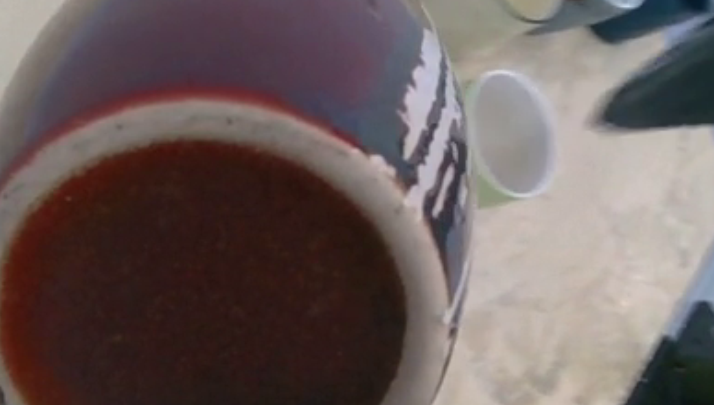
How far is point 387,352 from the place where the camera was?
7.7cm

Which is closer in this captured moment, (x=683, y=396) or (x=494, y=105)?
(x=494, y=105)

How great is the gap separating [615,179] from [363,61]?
0.706 m

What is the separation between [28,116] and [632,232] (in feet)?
2.399

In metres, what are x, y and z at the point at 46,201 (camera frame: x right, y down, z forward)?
(-0.029, 0.000, 0.072)

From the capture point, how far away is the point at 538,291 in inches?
25.52

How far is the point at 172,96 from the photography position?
69mm

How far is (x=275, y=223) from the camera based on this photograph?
0.073 m

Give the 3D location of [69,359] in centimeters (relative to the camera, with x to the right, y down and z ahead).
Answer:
(-2.9, 1.6, 7.6)

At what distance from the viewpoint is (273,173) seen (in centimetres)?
7.1

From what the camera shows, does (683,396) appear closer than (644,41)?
Yes

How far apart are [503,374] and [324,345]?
1.817 ft

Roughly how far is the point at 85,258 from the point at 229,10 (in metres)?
0.028

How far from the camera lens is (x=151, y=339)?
7.6 centimetres

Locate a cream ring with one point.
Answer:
(208, 300)

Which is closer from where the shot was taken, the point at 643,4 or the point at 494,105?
the point at 494,105

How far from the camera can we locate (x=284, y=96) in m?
0.071

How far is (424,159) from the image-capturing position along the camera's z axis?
0.258 feet
